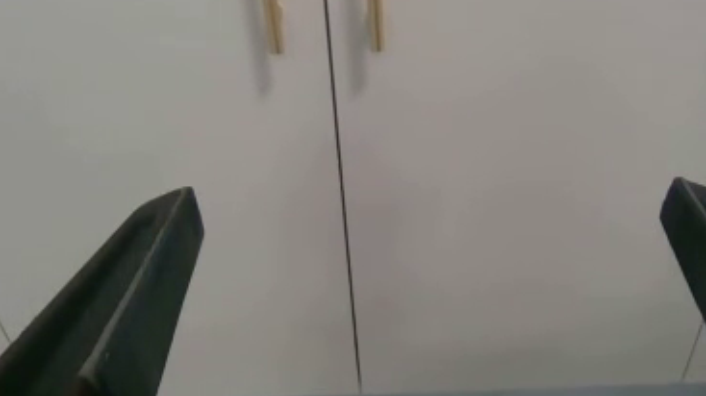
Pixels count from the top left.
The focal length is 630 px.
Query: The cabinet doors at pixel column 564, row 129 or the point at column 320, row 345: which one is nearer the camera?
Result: cabinet doors at pixel column 564, row 129
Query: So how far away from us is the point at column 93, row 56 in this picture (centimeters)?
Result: 54.8
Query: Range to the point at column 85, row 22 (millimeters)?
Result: 532
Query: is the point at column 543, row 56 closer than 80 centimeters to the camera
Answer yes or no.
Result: yes
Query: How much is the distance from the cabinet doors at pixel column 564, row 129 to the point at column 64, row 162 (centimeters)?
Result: 46.6
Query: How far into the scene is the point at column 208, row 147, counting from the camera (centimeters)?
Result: 59.2
